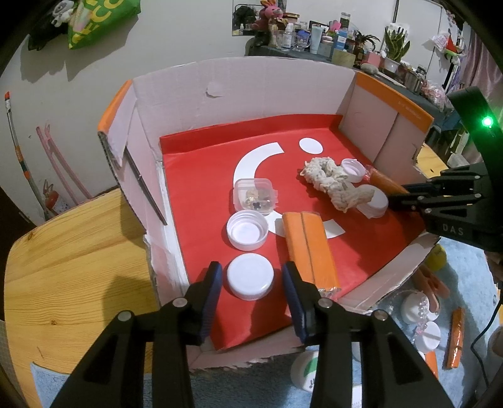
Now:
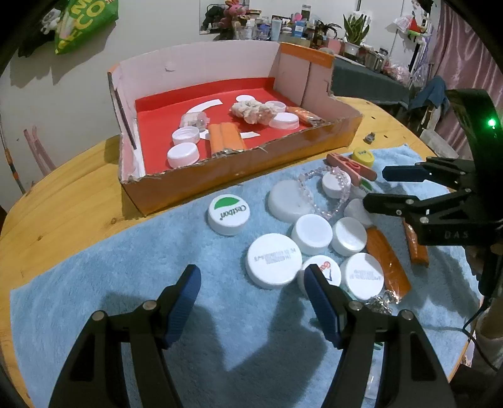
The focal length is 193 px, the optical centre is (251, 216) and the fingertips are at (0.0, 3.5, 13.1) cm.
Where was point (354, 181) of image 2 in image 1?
[431, 307]
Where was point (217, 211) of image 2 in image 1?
[307, 378]
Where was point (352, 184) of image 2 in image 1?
[429, 312]
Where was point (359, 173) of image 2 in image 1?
[436, 293]
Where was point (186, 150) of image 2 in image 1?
[260, 282]
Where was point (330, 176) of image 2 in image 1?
[413, 304]
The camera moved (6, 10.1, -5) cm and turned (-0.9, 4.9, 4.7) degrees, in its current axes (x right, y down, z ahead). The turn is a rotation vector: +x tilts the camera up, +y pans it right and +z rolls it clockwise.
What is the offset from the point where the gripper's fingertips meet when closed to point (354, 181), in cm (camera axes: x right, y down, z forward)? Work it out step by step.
Match in image 1: (431, 307)
Lens distortion: too large to triangulate
Estimated depth: about 16.8 cm
Right of the camera: about 10.1 cm
Down from the camera: about -3.5 cm
Offset = (right, down, depth) - fingertips = (10.1, -3.5, 16.8) - (0.0, 3.5, 13.1) = (10.1, -7.0, 3.7) cm
Between the fingers? no
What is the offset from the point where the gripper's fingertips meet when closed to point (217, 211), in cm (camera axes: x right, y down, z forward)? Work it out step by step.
Match in image 1: (307, 378)
Lens distortion: too large to triangulate
Estimated depth: about 14.1 cm
Right of the camera = (x - centre x) * depth / focal length = (217 - 251) * 14.1 / 193 = -2.5 cm
Down from the camera = (y - centre y) * depth / focal length = (211 - 216) * 14.1 / 193 = -0.4 cm
Offset = (right, down, depth) - fingertips = (-2.5, -0.4, 14.1) - (0.0, 3.5, 13.1) = (-2.5, -3.9, 1.0) cm
Between the fingers? no
